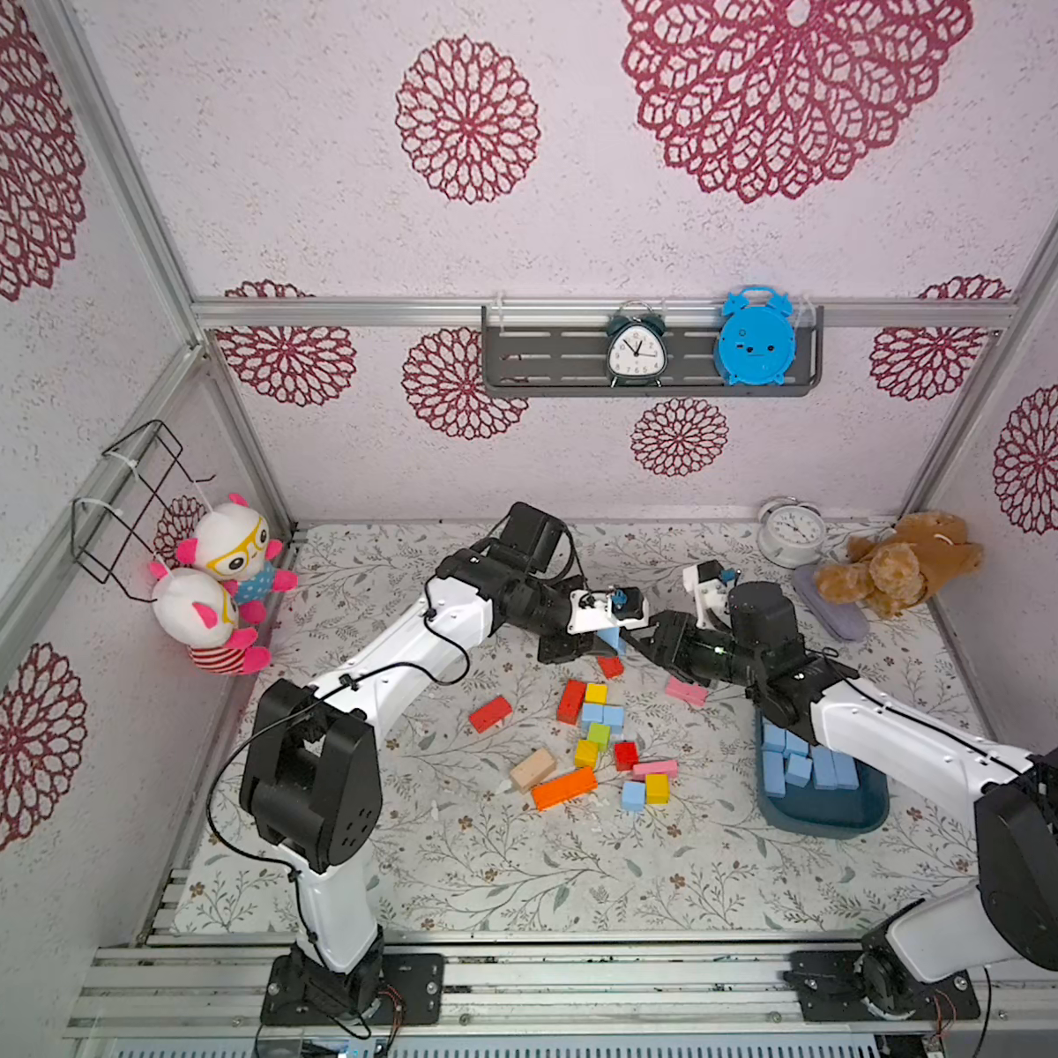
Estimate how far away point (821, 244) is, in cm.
89.2
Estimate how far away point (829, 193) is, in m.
0.843
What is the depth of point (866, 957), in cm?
67.6
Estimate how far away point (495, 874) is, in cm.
84.0
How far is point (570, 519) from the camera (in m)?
1.253
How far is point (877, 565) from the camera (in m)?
0.985
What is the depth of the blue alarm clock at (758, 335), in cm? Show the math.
Endpoints: (718, 335), (797, 335)
True span ≈ 10.8 cm
Span in the image = 797 - 718 = 79 px
Focal length ≈ 660 px
Distance = focal length · true span / span in the image = 660 · 10.8 / 79 = 90.2 cm
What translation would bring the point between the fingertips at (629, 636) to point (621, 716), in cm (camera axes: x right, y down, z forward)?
-0.3, 12.5, 10.7
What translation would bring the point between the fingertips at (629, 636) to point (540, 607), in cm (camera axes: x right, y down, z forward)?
-11.2, -4.1, -11.8
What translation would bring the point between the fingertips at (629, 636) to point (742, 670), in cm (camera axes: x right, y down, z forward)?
11.1, 2.8, -12.9
